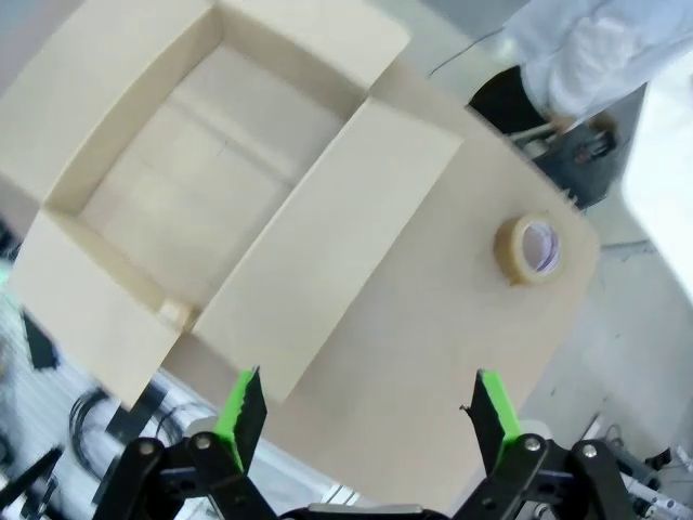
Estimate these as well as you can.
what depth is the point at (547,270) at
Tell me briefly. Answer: Approximately 54.0 cm.
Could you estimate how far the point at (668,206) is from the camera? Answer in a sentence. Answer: That's 68.0 cm.
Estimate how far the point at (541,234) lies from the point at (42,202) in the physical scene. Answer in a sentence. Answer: I get 70.4 cm.
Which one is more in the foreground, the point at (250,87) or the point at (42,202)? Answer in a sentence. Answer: The nearer one is the point at (42,202).
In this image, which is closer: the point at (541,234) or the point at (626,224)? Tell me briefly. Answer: Going with the point at (541,234).
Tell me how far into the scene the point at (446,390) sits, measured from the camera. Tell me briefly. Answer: Estimated at 54.2 cm.
